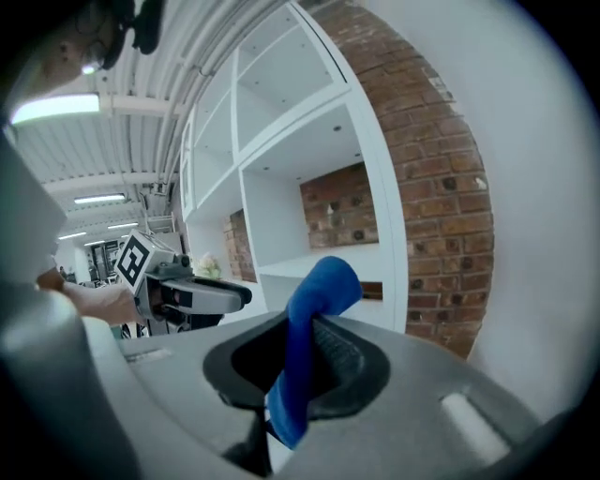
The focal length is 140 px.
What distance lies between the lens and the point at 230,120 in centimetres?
44.9

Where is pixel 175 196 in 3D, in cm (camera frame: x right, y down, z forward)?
(-277.2, -95.6, 247.6)

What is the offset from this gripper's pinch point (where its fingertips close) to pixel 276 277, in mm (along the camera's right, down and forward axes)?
(-55, 43, 243)

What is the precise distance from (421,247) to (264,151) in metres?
0.490

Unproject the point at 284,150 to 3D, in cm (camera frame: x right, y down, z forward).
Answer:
(-3.2, -17.9, 25.6)

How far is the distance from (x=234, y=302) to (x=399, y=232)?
20.8cm

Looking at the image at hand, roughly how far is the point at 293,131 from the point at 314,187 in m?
0.349

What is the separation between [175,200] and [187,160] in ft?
9.548

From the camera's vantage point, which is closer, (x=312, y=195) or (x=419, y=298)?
(x=419, y=298)

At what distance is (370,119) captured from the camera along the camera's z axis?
0.442 feet

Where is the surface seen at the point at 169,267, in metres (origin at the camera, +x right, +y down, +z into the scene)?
(-0.179, 0.039, 0.150)

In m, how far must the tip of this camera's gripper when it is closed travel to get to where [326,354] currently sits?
0.045

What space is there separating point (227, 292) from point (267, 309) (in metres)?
0.197

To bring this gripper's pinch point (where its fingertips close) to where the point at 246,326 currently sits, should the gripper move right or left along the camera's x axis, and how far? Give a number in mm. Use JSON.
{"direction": "left", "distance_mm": 26}

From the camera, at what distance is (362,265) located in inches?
8.21

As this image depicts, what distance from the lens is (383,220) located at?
14.9cm

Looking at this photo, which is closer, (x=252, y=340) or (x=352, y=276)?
(x=252, y=340)

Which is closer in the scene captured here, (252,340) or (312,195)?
(252,340)

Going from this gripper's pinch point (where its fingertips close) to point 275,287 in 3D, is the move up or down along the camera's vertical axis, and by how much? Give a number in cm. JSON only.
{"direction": "down", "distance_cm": 6.9}

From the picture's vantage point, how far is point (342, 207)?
49.3 centimetres

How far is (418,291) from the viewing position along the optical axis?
14.36 inches

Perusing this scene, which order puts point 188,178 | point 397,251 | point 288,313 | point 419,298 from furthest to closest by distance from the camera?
point 188,178 → point 419,298 → point 397,251 → point 288,313

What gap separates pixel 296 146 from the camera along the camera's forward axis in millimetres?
249

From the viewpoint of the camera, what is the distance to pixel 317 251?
0.473 metres

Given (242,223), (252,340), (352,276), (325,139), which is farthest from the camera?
(242,223)

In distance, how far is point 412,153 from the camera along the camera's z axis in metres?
0.319

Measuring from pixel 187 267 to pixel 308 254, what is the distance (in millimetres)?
321
